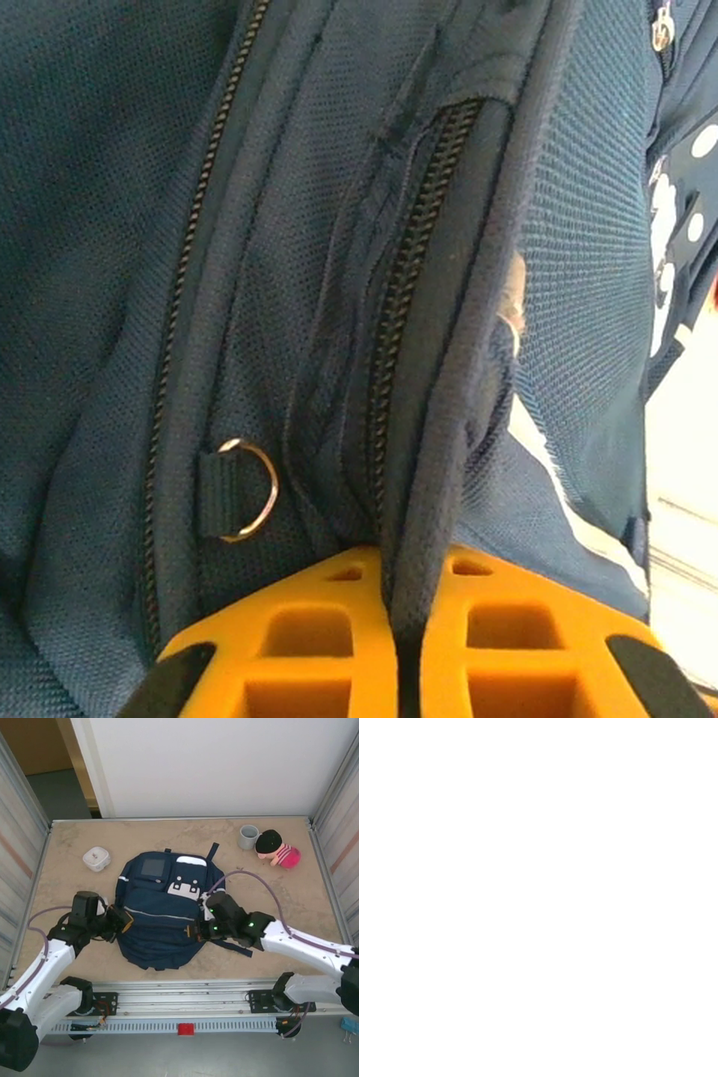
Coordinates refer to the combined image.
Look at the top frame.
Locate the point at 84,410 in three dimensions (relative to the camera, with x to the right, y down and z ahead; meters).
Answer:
(-0.041, 0.008, 0.089)

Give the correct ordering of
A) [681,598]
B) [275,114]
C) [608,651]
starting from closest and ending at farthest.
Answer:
[608,651] < [275,114] < [681,598]

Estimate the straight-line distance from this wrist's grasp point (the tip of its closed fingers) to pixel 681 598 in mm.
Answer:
783

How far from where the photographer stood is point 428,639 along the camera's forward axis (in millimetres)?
63

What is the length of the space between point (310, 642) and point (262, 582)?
0.015 meters

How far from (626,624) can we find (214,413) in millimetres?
58

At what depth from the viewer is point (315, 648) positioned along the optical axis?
2.89 inches

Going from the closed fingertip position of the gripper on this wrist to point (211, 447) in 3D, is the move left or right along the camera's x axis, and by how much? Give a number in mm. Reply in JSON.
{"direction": "left", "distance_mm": 28}

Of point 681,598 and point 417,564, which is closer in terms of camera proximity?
point 417,564

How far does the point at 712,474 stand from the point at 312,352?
0.814 m

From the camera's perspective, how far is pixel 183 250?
0.084 m

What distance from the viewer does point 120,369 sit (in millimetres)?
87

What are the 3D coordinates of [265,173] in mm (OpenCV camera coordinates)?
(-13, -26, 82)

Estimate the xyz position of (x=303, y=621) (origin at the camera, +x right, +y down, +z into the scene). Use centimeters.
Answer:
(-0.7, 3.2, 7.3)

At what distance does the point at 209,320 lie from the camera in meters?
0.082

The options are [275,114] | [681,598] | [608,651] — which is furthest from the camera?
[681,598]

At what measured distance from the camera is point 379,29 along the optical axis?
8.3cm

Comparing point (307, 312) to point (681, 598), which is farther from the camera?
point (681, 598)

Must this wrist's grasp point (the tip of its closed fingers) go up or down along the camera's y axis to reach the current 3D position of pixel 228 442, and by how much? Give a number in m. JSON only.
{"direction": "up", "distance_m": 0.022}

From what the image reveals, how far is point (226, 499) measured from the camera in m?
0.083

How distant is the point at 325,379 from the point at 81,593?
0.158ft

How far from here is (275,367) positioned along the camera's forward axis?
83 millimetres

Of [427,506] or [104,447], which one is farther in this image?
[104,447]

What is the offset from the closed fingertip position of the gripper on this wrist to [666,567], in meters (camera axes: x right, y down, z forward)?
(0.392, 0.238, 0.635)

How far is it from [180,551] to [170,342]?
2.9 centimetres

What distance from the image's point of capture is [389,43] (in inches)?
3.24
